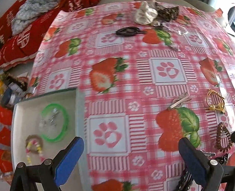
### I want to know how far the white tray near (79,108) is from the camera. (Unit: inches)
7 inches

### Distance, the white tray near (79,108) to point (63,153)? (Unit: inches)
5 inches

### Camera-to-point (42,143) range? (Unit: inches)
7 inches

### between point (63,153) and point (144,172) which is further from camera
point (144,172)

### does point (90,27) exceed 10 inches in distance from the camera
yes

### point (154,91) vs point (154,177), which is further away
point (154,91)

